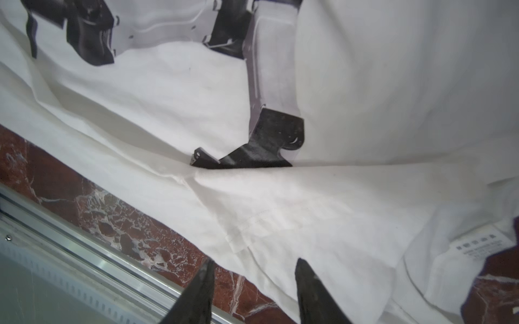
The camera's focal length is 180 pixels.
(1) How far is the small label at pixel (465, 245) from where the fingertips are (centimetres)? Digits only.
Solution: 18.2
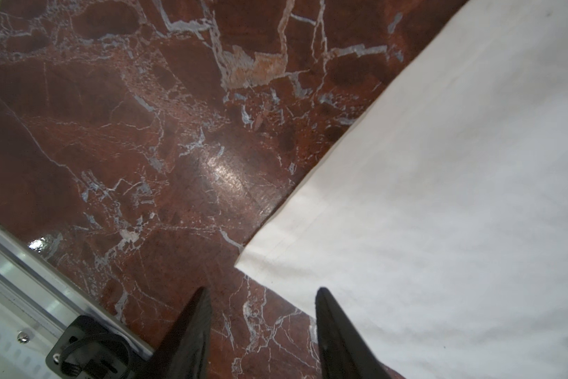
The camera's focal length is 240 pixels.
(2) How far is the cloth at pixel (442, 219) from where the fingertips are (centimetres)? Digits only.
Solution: 10.4
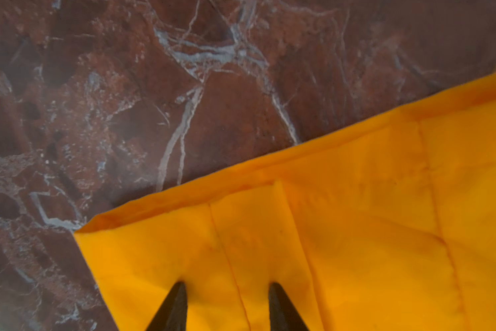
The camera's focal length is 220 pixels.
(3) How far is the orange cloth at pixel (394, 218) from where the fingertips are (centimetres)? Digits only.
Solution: 7.4
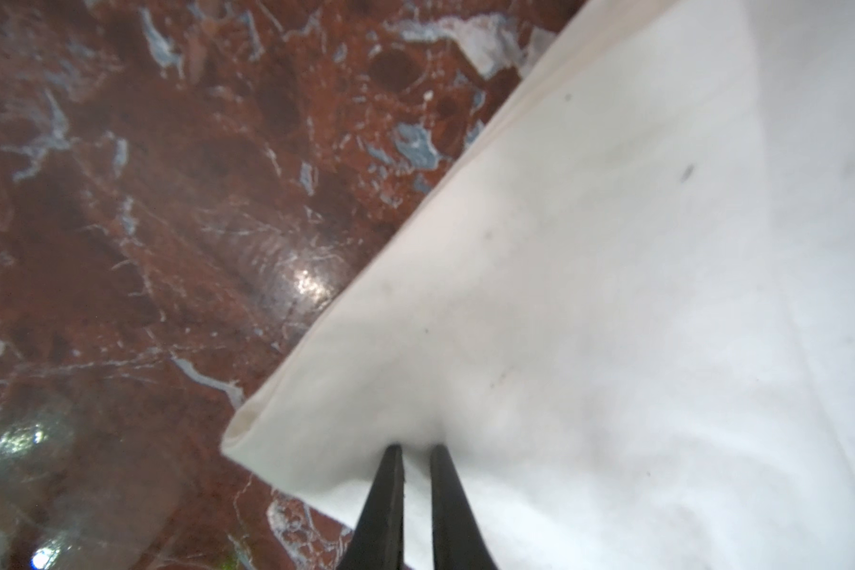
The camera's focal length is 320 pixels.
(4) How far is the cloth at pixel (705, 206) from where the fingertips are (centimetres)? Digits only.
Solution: 9.6
